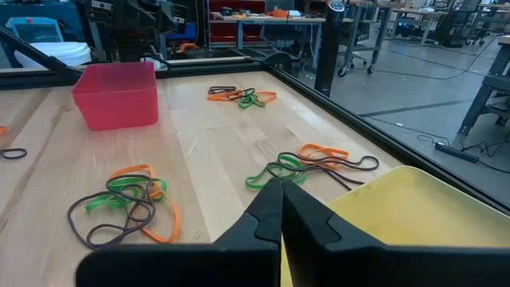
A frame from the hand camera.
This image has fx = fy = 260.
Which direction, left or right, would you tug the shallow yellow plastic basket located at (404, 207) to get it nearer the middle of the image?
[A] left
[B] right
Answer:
[A] left
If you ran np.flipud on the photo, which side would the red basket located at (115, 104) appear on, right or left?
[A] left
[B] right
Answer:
[A] left
